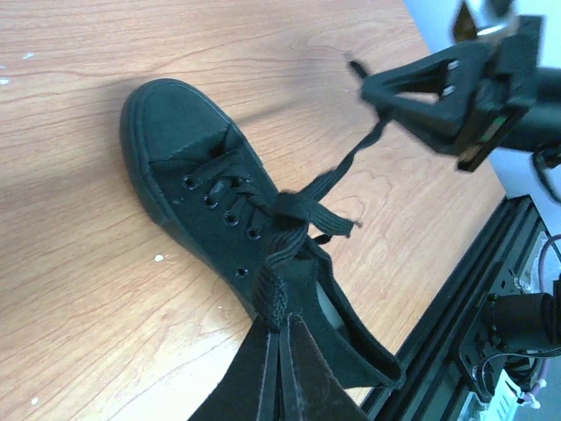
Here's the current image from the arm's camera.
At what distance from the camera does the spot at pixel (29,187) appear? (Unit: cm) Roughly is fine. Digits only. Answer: 20
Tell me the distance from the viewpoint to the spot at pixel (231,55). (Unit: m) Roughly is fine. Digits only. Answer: 0.31
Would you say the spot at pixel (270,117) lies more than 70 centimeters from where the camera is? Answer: No
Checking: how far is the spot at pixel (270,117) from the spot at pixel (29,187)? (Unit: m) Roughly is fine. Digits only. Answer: 0.20
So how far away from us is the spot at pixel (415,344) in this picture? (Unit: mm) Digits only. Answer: 343
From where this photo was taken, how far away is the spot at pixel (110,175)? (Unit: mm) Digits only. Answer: 223
